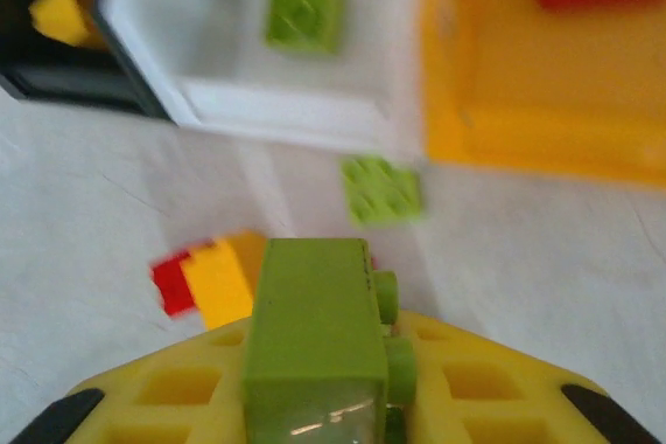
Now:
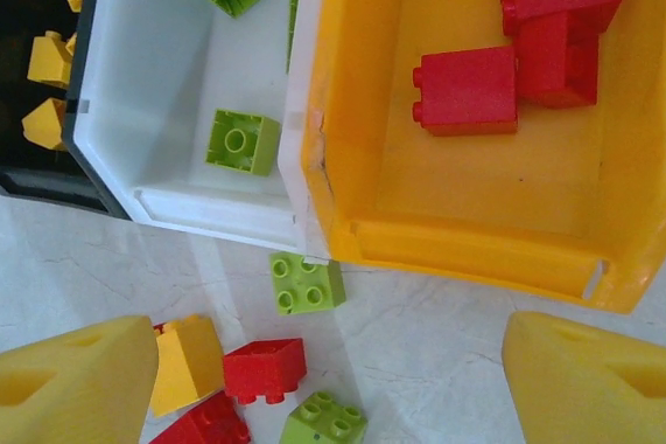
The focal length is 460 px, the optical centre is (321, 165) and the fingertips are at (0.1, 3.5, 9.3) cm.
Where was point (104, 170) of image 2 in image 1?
[144, 55]
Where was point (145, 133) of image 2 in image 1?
[188, 14]
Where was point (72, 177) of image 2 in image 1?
[99, 73]
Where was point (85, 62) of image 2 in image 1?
out of view
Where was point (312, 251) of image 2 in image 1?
[400, 148]
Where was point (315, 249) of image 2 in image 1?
[405, 145]
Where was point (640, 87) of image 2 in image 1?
out of view
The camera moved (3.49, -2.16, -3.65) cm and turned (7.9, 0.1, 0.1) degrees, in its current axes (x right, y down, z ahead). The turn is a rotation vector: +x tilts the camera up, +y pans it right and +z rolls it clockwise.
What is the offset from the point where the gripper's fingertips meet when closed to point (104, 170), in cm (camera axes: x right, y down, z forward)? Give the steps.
Same point in image 1: (144, 55)
Lens distortion: small
Corrected for the turn = (144, 55) rotated by (-7.9, -0.1, -0.1) degrees = (147, 121)
Shift in y = 121 - 170 = -49 px
Pixels from centre = 121 - 165 = -44 px
Depth = (focal length · move down - pixels from centre · move ahead) / shift = (460 · (-2.16) - (-44) · (-3.65)) / (-49) = (-993.6 - 160.6) / (-49) = -1154.2 / (-49) = 23.6 cm
Right of the camera = (x - centre x) · depth / focal length = (104 - 321) · 23.6 / 460 = -11.1 cm
Down from the camera = (y - centre y) · depth / focal length = (170 - 165) · 23.6 / 460 = 0.3 cm
Offset = (right, down, depth) - fingertips = (-11.1, 0.3, 23.6) - (0.1, 3.5, 9.3) = (-11.2, -3.2, 14.3) cm
Is that point where the fingertips would close? no
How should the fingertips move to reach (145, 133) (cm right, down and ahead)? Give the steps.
Same point in image 1: (188, 14)
Lens distortion: small
Corrected for the turn = (188, 14) rotated by (-7.9, -0.1, -0.1) degrees = (192, 82)
Shift in y = 82 - 133 = -51 px
Pixels from centre = 82 - 165 = -83 px
Depth = (focal length · move down - pixels from centre · move ahead) / shift = (460 · (-2.16) - (-83) · (-3.65)) / (-51) = (-993.6 - 302.95) / (-51) = -1296.55 / (-51) = 25.4 cm
Right of the camera = (x - centre x) · depth / focal length = (145 - 321) · 25.4 / 460 = -9.7 cm
Down from the camera = (y - centre y) · depth / focal length = (133 - 165) · 25.4 / 460 = -1.8 cm
Offset = (right, down, depth) - fingertips = (-9.7, -1.8, 25.4) - (0.1, 3.5, 9.3) = (-9.8, -5.3, 16.1) cm
Is that point where the fingertips would close? no
